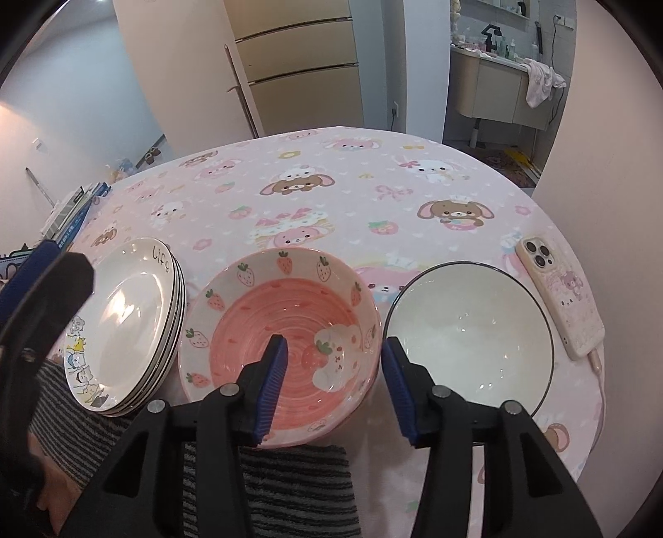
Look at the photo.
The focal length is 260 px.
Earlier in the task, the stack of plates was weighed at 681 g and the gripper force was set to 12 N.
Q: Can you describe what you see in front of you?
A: A table with a cartoon-print cover holds a stack of white plates, a pink bowl, a white bowl with a dark rim and a phone, with my gripper's jaws in front and a sink area in the background.
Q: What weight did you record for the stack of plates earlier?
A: The stack of plates was recorded at 681 g.
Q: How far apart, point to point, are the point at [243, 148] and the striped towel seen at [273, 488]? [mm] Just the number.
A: 514
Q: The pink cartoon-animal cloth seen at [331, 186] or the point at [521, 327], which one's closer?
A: point at [521, 327]
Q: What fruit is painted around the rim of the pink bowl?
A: Strawberries are painted around its rim.
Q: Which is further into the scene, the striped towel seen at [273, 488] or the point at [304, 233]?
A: point at [304, 233]
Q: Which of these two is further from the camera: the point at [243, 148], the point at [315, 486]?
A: point at [243, 148]
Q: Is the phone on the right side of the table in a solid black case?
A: No, the phone's case is a pale pinkish color with a cartoon design on it.
